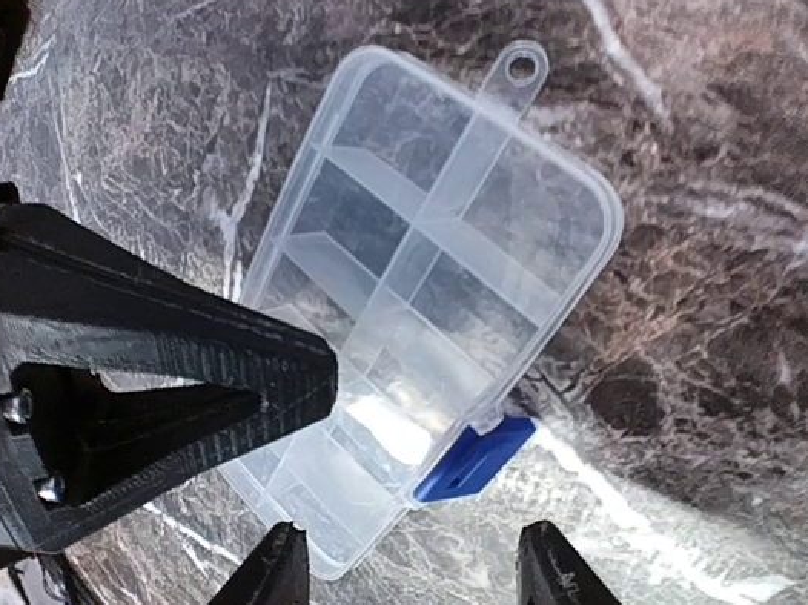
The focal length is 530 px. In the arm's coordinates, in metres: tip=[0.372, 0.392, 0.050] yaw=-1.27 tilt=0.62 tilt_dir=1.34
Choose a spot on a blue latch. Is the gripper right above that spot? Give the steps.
Blue latch: at (475, 459)
Spot straight below the gripper: (462, 498)
Offset right in the picture ≈ 0.003 m
Offset up in the picture ≈ 0.011 m
Picture right, in the arm's axes = (cos(yaw), sin(yaw)) = (cos(-1.27), sin(-1.27)) = (0.296, -0.955)
Picture up, in the arm's axes = (-sin(yaw), cos(yaw)) = (0.955, 0.296)
Move = offset right * picture right + offset up * picture up = 0.003 * (0.296, -0.955) + 0.011 * (0.955, 0.296) = (0.011, 0.000) m
Target = tip + move = (0.372, 0.392) + (0.011, 0.000) = (0.383, 0.392) m
Length of the move = sqrt(0.011^2 + 0.000^2) = 0.011 m
Lined up (within 0.02 m)? 0.011 < 0.02, so yes
